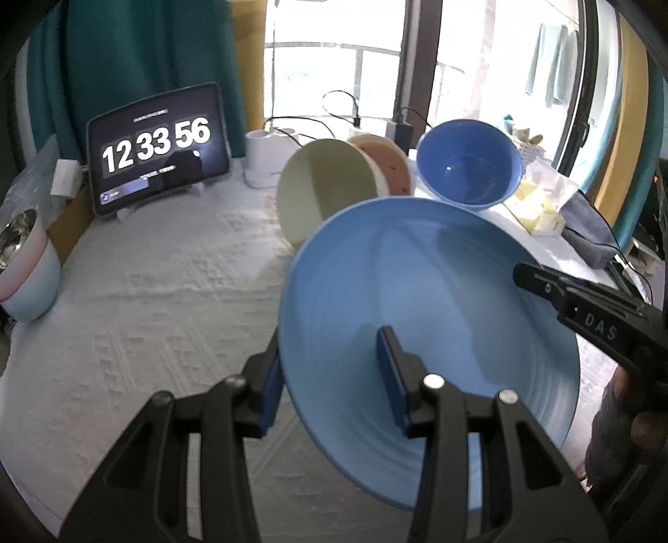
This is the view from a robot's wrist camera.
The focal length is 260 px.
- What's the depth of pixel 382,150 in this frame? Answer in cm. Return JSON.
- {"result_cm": 24.1}
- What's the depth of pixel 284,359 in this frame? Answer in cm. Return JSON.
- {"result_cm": 9.0}
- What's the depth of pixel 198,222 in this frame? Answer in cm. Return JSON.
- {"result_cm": 29.6}
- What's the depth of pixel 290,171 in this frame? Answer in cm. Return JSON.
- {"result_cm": 25.3}
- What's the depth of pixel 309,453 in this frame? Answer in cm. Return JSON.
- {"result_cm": 13.3}
